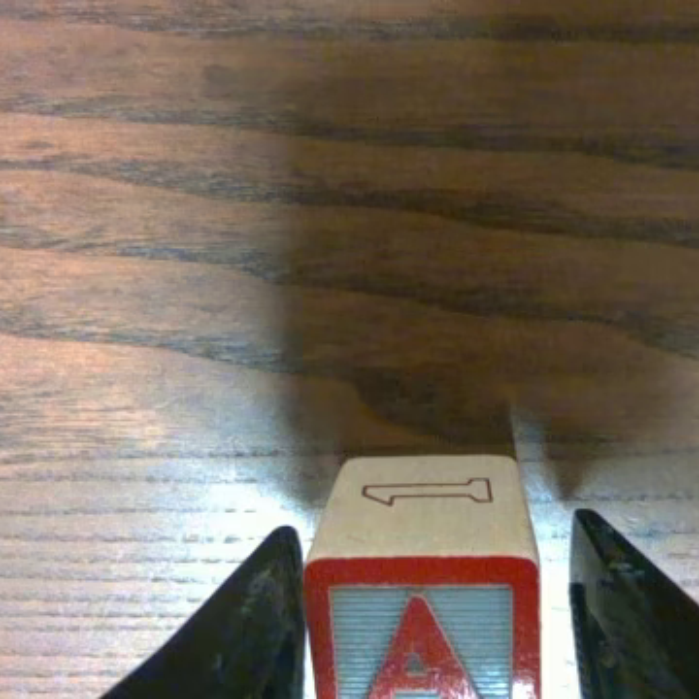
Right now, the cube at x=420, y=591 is 1.9 cm from the gripper tips.
